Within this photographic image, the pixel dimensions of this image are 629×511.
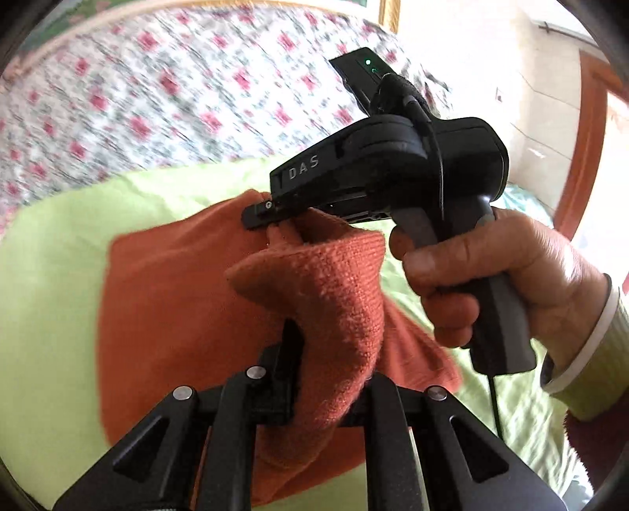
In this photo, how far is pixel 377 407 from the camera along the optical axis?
6.1 centimetres

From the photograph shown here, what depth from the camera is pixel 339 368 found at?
71mm

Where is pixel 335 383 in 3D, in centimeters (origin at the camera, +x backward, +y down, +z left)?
(-6.9, 3.8, -0.8)

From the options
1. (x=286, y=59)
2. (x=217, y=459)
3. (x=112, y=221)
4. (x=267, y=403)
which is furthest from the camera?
(x=286, y=59)

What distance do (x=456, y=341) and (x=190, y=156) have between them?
1.688ft

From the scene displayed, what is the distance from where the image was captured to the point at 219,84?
14.17 inches

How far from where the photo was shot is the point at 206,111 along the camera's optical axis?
38.0 cm

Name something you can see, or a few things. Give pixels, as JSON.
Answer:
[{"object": "light green sheet", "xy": [51, 275]}, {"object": "orange knit garment", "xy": [169, 314]}]

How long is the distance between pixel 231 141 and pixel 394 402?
0.514 m

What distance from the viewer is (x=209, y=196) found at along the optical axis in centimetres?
37.0

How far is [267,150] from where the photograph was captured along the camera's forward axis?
48.1 cm

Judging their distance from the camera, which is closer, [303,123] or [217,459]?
[217,459]

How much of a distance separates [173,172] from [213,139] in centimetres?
10.8

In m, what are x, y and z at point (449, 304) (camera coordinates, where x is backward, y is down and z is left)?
(-0.092, 0.018, -0.060)

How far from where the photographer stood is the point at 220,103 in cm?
38.6

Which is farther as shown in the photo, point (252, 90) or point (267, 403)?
point (252, 90)

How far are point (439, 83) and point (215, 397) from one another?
96.9 centimetres

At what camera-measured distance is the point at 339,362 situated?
0.072 metres
